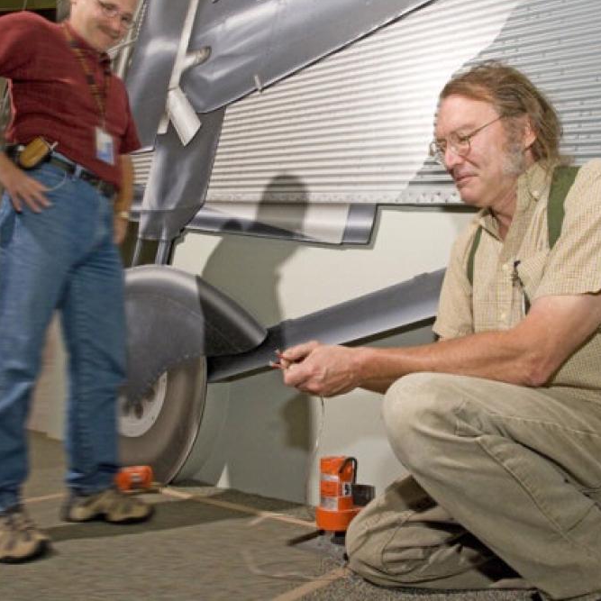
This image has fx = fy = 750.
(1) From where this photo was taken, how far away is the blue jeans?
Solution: 1.96 m
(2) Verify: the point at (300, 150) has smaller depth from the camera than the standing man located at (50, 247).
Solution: No
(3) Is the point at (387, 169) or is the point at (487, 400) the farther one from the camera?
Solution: The point at (387, 169)
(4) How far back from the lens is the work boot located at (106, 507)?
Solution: 2.17 m
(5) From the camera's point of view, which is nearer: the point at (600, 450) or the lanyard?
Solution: The point at (600, 450)
